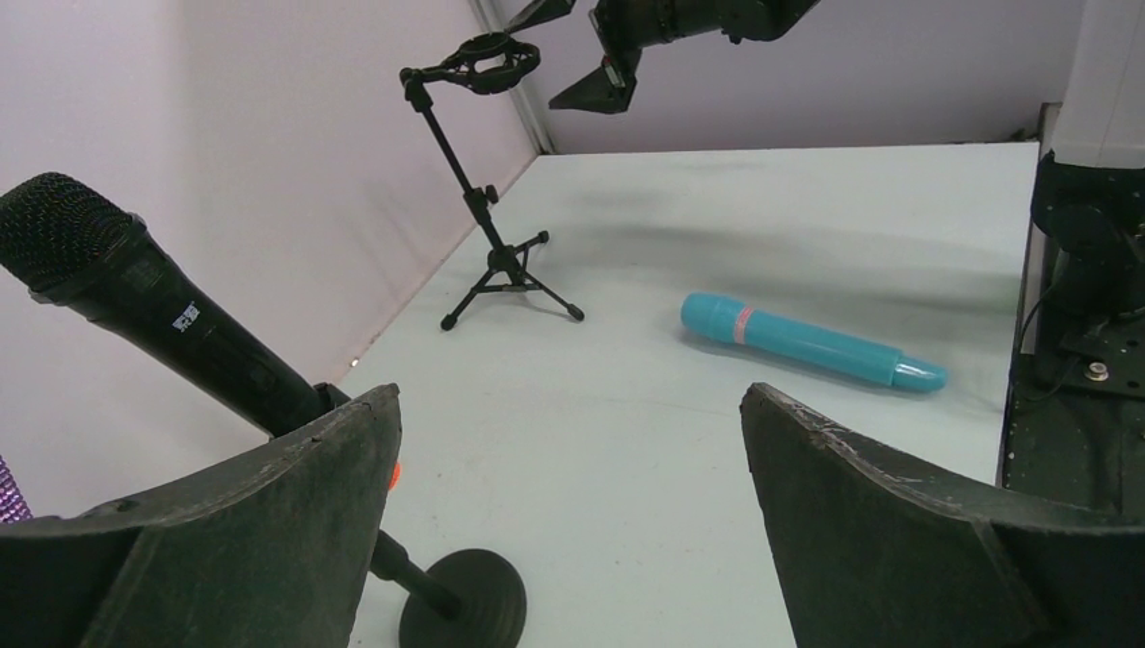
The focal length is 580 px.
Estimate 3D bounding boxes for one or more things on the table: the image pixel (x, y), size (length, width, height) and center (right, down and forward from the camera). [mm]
- teal marker: [717, 317]; [228, 37, 37]; [207, 21, 525] mm

